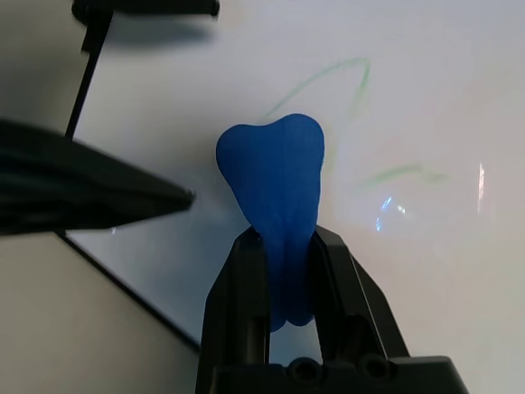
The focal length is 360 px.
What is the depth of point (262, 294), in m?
0.086
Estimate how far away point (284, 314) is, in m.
0.126
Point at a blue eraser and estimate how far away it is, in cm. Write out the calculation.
Location: (269, 163)
Opposite edges: (265, 125), (304, 325)
Span in pixels = √((304 - 265)² + (325 - 125)²) = 204 px
Physical span ≈ 7.2 cm
Distance from the camera = focal length · physical span / span in pixels = 360 · 7.2 / 204 = 12.7 cm
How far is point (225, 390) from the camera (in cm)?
6.0
